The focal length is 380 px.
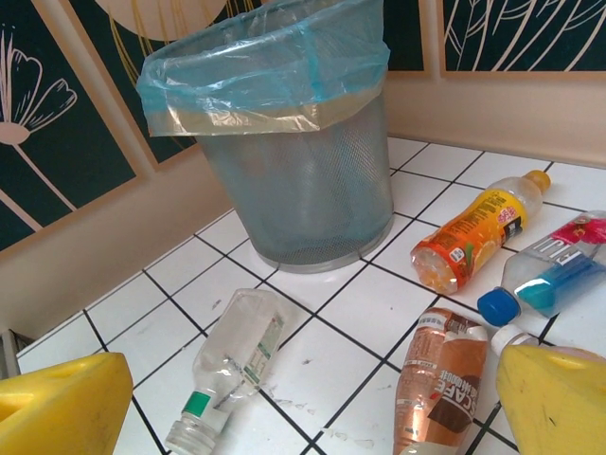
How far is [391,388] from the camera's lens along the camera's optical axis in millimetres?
338

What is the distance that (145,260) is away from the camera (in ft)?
2.231

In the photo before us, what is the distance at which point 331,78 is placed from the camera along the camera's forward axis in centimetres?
32.7

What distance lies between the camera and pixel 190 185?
69.9 cm

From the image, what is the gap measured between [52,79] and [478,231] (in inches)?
23.09

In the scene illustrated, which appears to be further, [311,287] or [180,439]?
[311,287]

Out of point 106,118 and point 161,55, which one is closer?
point 161,55

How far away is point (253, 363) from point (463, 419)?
0.187 m

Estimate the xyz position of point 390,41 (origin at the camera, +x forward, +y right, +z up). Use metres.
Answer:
(0.662, 0.157, 0.339)

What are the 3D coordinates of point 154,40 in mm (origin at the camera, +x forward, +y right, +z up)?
(587, -234, 303)

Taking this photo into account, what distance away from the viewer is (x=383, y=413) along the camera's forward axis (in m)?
0.322

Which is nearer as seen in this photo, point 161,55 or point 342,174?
point 342,174

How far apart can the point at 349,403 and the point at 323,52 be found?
0.308 meters

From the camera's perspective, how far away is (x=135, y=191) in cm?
63.5

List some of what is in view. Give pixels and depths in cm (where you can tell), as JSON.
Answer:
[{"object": "orange bottle", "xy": [473, 233], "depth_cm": 38.3}, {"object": "blue-capped bottle", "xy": [554, 264], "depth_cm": 32.9}, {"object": "clear bottle", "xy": [232, 365]}, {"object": "brown bottle", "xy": [440, 378], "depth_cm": 27.5}]

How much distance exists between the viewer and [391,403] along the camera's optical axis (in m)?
0.327

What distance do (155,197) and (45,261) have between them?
0.638ft

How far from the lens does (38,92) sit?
0.510 m
